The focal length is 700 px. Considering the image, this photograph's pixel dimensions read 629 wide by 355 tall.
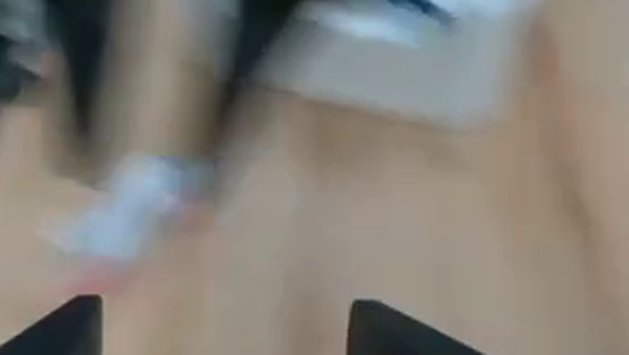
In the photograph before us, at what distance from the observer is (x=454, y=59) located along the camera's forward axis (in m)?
0.368

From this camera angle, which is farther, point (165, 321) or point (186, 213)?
point (186, 213)

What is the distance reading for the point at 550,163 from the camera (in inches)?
15.07

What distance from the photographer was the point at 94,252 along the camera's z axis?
1.129 feet

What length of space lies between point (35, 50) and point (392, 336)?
0.438m

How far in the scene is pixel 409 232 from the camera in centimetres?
35.4

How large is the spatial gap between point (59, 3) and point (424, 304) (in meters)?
0.207

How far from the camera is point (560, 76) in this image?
1.399 ft

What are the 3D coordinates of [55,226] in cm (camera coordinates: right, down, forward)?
(-13.9, 2.6, 35.9)

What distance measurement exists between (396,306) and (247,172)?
111mm

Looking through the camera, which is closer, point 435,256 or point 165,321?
point 165,321

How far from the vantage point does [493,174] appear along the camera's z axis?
0.379 m

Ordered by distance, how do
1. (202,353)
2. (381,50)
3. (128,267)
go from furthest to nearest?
(381,50) > (128,267) > (202,353)

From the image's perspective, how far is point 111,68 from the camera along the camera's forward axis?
22.3 centimetres

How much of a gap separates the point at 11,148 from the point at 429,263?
0.248 metres

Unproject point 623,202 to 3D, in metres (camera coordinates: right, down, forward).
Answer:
(0.142, 0.012, 0.366)

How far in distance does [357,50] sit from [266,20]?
0.623ft

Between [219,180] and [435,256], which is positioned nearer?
[435,256]

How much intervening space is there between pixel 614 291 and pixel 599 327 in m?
0.021

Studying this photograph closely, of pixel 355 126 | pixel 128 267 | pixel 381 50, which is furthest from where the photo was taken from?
pixel 355 126

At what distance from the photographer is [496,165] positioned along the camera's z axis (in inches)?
15.05

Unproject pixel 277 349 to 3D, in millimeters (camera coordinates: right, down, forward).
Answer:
(-17, 76, 311)

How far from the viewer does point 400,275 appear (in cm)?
33.7
